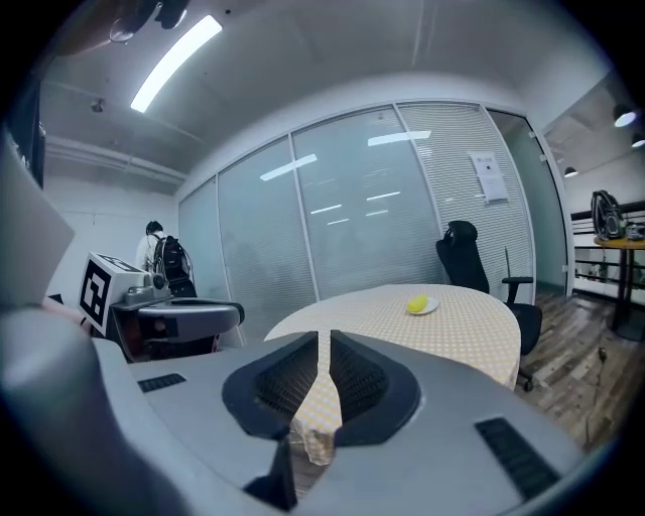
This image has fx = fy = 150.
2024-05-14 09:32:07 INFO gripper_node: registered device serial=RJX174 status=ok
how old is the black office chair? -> can't tell from a photo
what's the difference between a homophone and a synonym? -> Homophones sound the same but differ in meaning, while synonyms are different words with similar meanings.
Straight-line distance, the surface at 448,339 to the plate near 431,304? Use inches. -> roughly 9.9 in
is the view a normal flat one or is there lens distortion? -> strong fisheye distortion, dark corners
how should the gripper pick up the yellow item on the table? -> Close gently around its sides and lift straight up so the plate stays put.
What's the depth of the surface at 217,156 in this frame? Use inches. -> Somewhere near 62.3 in.
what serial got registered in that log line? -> RJX174
